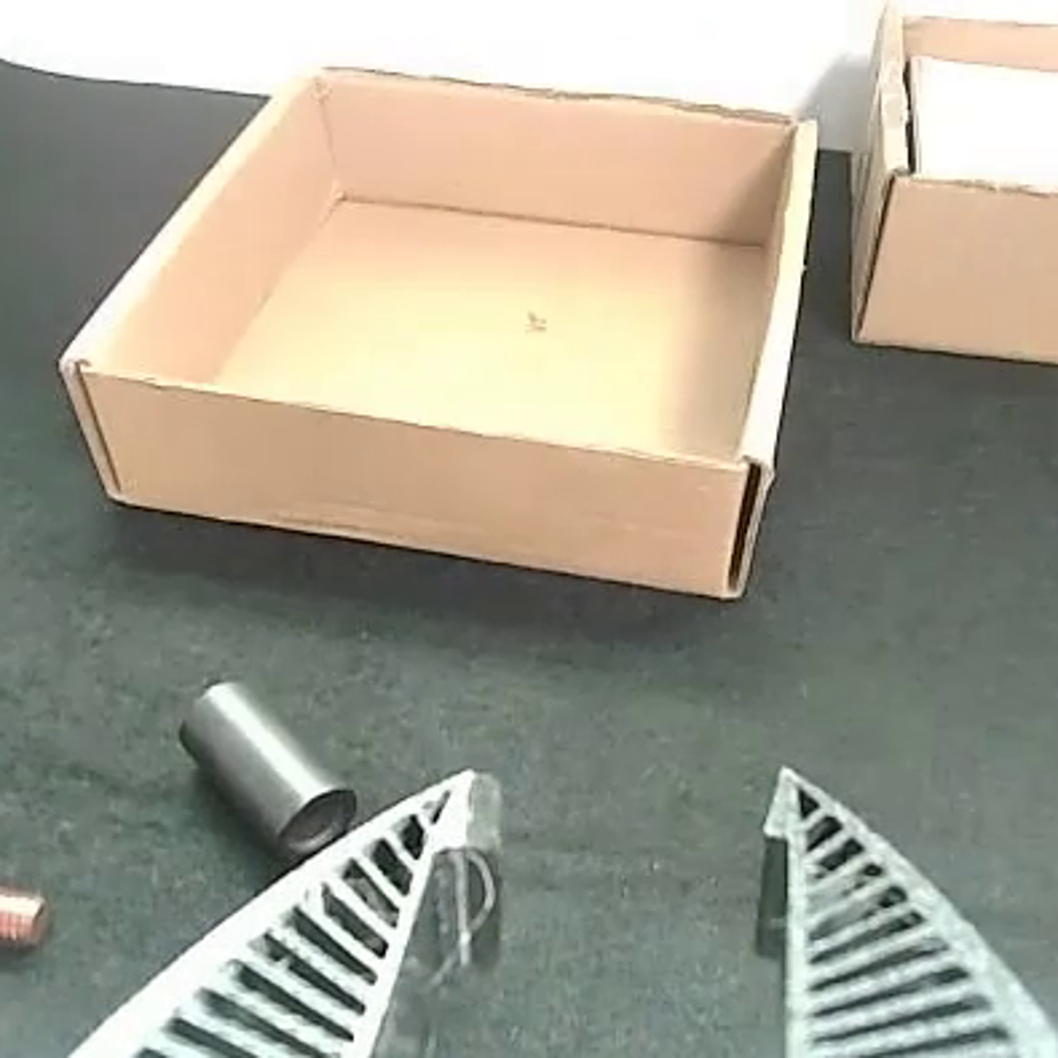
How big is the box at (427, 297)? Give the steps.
Physical span ≈ 15.3 cm
Opposite edges: (142, 252), (787, 354)
Span in the image = √((787 - 142)² + (354 - 252)²) = 653 px
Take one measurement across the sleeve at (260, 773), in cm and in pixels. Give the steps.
Physical span ≈ 1.7 cm
Opposite edges: (231, 805), (294, 739)
Span in the image = √((294 - 231)² + (805 - 739)²) = 91 px
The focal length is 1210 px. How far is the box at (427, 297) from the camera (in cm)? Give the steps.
Distance from the camera = focal length × physical span / span in the image = 1210 × 15.3 / 653 = 28.4 cm
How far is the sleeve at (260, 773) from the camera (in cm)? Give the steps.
Distance from the camera = focal length × physical span / span in the image = 1210 × 1.7 / 91 = 22.6 cm
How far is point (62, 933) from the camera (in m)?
0.22
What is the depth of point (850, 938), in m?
0.10
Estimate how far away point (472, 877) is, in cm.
12.2
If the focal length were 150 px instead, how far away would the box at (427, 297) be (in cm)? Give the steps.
Distance from the camera = focal length × physical span / span in the image = 150 × 15.3 / 653 = 3.5 cm
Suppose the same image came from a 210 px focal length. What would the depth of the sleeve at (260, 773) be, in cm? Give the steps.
Distance from the camera = focal length × physical span / span in the image = 210 × 1.7 / 91 = 3.9 cm
